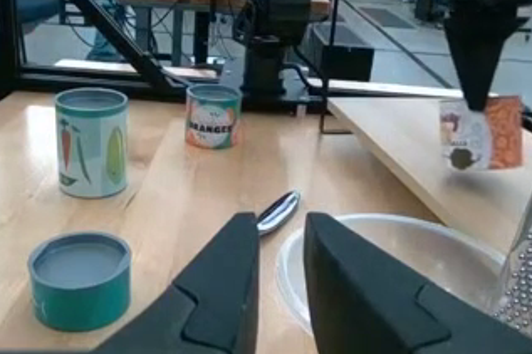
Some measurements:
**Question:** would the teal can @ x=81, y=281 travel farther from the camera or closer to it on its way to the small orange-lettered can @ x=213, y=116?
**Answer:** farther

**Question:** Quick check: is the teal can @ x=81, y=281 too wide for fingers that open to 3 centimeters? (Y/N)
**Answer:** Y

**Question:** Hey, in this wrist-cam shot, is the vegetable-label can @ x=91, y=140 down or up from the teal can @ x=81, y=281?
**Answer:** up

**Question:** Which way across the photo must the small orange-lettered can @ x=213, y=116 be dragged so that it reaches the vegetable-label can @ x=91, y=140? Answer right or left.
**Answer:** left

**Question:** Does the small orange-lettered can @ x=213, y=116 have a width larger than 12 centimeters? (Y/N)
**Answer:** N

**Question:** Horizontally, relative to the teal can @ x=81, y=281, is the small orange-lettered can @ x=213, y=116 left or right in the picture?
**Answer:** right

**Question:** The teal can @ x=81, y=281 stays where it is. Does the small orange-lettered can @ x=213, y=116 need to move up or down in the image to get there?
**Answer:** down

